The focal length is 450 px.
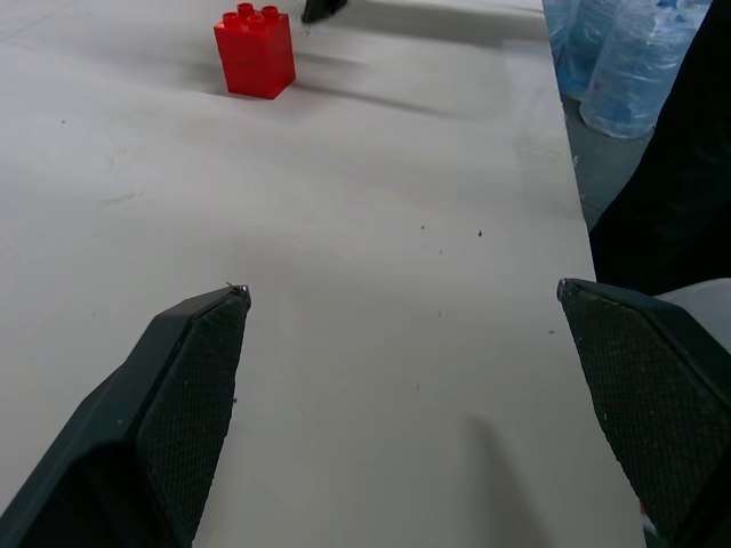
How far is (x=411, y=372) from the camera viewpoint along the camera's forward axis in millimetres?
139

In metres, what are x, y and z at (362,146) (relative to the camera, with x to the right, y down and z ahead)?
(-0.001, -0.065, 0.225)

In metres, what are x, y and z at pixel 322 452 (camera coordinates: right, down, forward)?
(-0.011, 0.048, 0.121)

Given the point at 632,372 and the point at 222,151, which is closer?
the point at 632,372

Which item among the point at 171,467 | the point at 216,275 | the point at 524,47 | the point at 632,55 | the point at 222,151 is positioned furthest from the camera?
the point at 632,55

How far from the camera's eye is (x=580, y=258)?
0.172m

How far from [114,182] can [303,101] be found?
110 millimetres

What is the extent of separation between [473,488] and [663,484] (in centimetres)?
5.7

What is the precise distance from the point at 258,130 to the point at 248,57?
1.62 inches

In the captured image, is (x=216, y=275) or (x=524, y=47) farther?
(x=524, y=47)

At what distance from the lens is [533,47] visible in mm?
305

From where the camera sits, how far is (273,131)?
9.39 inches

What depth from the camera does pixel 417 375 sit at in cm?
13.8

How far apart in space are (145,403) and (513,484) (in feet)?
0.315

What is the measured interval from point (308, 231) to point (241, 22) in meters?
0.135

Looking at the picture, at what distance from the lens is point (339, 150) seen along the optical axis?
0.735ft

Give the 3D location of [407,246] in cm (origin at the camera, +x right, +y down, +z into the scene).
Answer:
(1.6, -1.2, 17.7)

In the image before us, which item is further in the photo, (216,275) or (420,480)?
(216,275)

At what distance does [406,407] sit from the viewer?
0.132 metres

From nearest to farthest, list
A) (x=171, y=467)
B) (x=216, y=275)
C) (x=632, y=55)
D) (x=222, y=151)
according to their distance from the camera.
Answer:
(x=171, y=467), (x=216, y=275), (x=222, y=151), (x=632, y=55)

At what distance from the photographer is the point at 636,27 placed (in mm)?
952

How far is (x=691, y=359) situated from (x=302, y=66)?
27.9 centimetres

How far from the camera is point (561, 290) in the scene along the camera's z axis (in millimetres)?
105
